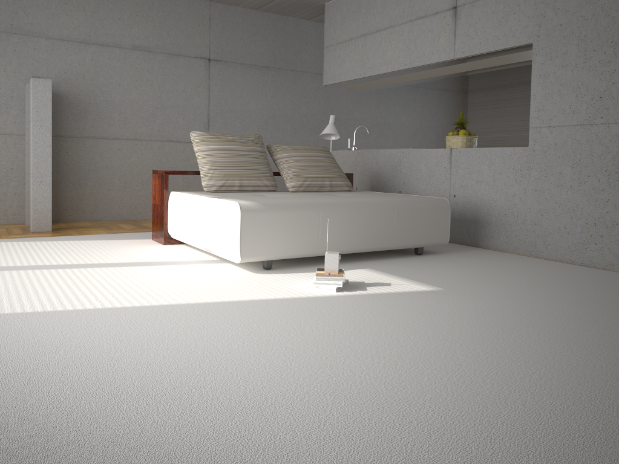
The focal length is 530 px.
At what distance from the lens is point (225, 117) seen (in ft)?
25.8

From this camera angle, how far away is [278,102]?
829cm

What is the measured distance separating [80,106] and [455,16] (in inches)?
186

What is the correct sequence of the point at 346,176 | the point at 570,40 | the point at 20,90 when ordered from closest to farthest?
the point at 570,40 < the point at 346,176 < the point at 20,90

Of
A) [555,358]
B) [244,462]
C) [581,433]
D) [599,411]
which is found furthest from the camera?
[555,358]

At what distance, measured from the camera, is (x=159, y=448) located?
153 centimetres

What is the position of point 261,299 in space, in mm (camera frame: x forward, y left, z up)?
(3188, 285, -394)

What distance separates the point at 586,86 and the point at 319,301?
9.95 feet

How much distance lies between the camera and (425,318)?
9.43ft

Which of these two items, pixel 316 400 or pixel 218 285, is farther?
pixel 218 285

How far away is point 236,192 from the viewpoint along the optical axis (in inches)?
203

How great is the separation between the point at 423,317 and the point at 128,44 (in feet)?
19.4

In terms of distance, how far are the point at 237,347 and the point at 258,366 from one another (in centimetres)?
24

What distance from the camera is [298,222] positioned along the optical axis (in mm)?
4057

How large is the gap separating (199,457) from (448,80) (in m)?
9.88

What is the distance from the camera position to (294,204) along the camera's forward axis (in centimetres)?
406

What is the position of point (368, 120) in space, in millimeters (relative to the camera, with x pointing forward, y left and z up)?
(9278, -1032, 1961)

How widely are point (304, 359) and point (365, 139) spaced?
7.45m

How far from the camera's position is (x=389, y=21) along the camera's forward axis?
6380 millimetres

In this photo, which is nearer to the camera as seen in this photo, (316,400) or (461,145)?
(316,400)

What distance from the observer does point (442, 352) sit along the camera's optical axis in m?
2.35

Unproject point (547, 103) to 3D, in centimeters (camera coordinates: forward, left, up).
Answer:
(470, -212, 115)

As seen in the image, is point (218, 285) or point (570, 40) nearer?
point (218, 285)
